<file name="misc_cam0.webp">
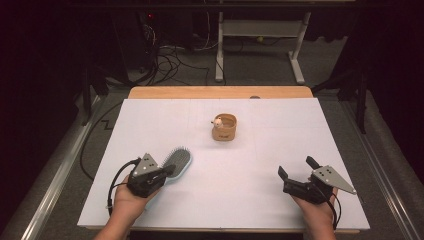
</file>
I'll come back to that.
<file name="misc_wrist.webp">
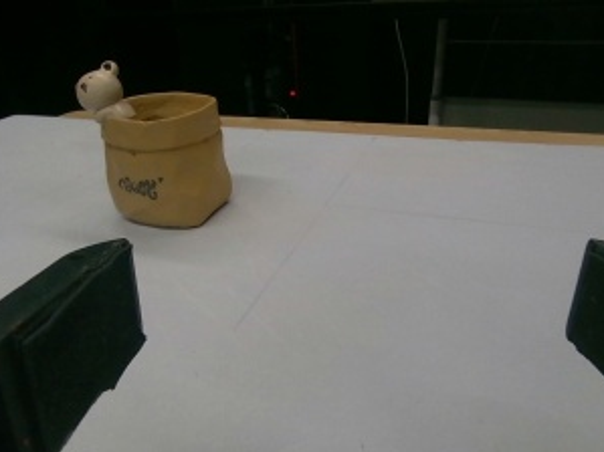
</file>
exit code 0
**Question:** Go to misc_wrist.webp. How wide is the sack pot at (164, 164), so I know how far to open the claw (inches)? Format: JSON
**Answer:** {"result_in": 3.0}

